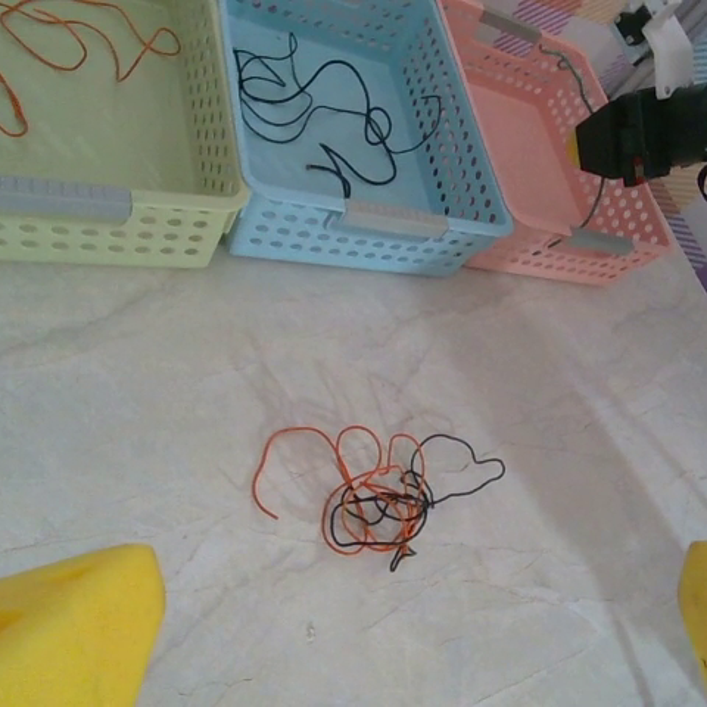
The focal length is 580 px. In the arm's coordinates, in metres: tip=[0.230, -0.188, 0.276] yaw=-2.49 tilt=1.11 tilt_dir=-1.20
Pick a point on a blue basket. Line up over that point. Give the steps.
Blue basket: pixel (421, 224)
Going straight down, the gripper lands at: (164, 680)
Error right in the picture ~ 0.093 m
Error up in the picture ~ 0.271 m
Picture right, in the arm's axes = (cos(yaw), sin(yaw)) = (cos(-2.49), sin(-2.49)) = (-0.795, -0.606)
Picture up, in the arm's axes = (-sin(yaw), cos(yaw)) = (0.606, -0.795)
Move = error right * picture right + error up * picture up = 0.093 * (-0.795, -0.606) + 0.271 * (0.606, -0.795) = (0.090, -0.272) m
Target = tip + move = (0.230, -0.188) + (0.090, -0.272) = (0.320, -0.460) m
Length of the move = sqrt(0.090**2 + (-0.272)**2) = 0.287 m
Lined up already (within 0.02 m)? 0.287 >= 0.02, so no
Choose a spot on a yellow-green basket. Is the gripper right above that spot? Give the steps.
Yellow-green basket: pixel (92, 165)
Going straight down, the gripper lands at: (164, 680)
Error right in the picture ~ -0.116 m
Error up in the picture ~ 0.298 m
Picture right, in the arm's axes = (cos(yaw), sin(yaw)) = (cos(-2.49), sin(-2.49)) = (-0.795, -0.606)
Picture up, in the arm's axes = (-sin(yaw), cos(yaw)) = (0.606, -0.795)
Move = error right * picture right + error up * picture up = -0.116 * (-0.795, -0.606) + 0.298 * (0.606, -0.795) = (0.273, -0.167) m
Target = tip + move = (0.230, -0.188) + (0.273, -0.167) = (0.503, -0.355) m
Length of the move = sqrt(0.273**2 + (-0.167)**2) = 0.320 m
Lined up (within 0.02 m)? 0.320 >= 0.02, so no
